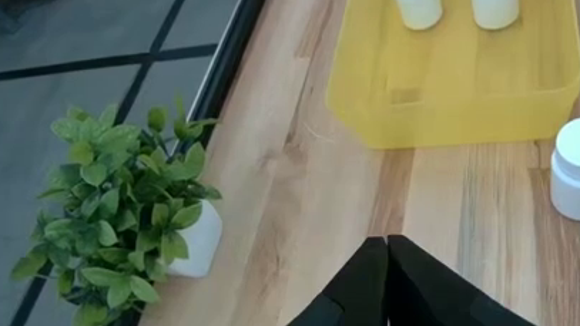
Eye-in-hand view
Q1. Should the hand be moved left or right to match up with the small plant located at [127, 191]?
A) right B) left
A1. B

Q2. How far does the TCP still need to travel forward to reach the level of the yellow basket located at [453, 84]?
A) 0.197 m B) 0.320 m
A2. B

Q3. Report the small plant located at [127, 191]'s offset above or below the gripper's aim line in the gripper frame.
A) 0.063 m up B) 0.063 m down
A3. B

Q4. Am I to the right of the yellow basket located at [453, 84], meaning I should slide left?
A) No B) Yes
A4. A

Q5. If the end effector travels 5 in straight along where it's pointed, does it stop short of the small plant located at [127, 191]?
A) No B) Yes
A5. B

